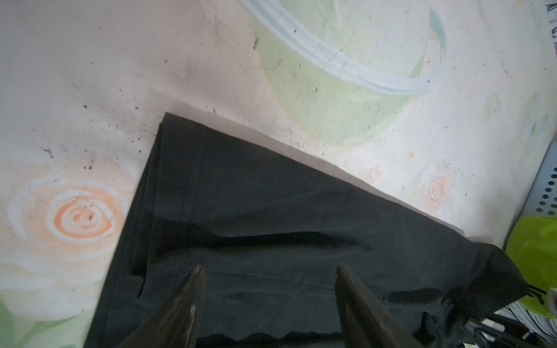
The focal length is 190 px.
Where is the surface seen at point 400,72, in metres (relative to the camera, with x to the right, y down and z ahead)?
(0.134, -0.092, 0.203)

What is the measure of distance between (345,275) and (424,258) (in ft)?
0.890

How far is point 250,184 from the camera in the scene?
147 mm

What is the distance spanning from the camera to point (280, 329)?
7.77 inches

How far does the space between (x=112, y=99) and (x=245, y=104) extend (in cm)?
7.9

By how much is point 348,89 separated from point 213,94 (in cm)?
12.2

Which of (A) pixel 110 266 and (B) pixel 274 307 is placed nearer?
(A) pixel 110 266

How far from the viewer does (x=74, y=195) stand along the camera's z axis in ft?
0.372

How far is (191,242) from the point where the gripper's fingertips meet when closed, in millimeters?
74

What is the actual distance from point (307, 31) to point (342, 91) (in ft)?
0.185

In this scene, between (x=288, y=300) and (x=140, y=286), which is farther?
(x=288, y=300)

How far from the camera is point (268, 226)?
0.159m

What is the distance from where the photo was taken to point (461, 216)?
1.061ft

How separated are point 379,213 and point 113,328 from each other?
0.245 metres

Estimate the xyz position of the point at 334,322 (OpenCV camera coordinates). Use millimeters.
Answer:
(76, 174, 235)

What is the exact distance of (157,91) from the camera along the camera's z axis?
120mm

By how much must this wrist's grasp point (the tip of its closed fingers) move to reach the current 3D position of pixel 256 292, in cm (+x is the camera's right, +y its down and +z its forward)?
(-1.3, 5.5, 8.3)

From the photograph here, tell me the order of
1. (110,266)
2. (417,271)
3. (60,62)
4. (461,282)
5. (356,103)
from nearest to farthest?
(60,62) < (110,266) < (356,103) < (417,271) < (461,282)

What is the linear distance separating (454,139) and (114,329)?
411mm

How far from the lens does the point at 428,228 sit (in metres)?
0.266

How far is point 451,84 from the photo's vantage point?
0.242 metres

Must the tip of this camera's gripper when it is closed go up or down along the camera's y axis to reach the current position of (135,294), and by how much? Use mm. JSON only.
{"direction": "down", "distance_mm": 32}

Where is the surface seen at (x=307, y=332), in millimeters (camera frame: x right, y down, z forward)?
(41, 171, 217)

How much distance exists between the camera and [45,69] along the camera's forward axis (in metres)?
0.099

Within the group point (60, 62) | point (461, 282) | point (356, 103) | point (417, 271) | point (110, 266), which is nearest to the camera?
point (60, 62)

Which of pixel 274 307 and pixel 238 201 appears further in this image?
pixel 274 307

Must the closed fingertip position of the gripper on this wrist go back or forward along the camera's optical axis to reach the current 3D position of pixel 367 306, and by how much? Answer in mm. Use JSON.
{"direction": "back", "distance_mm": 23}
